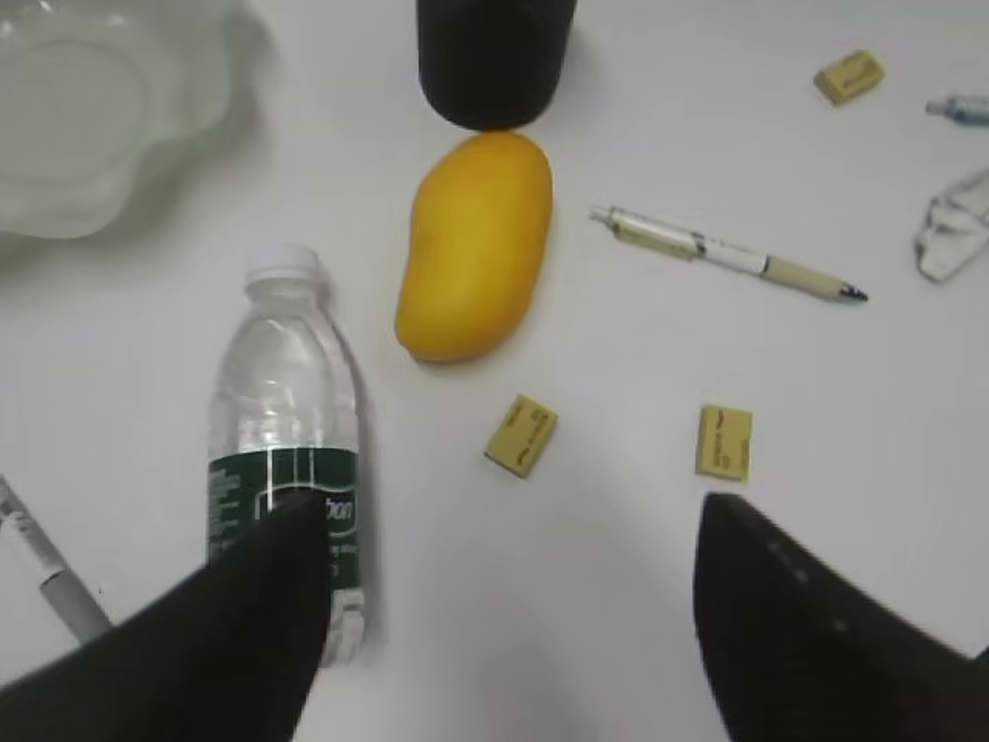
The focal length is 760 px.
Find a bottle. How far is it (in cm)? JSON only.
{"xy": [283, 410], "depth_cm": 28.8}
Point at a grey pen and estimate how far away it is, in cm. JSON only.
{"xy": [59, 586], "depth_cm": 31.1}
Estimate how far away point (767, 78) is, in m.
0.414
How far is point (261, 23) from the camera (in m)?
0.408
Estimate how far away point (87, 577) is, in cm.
31.7
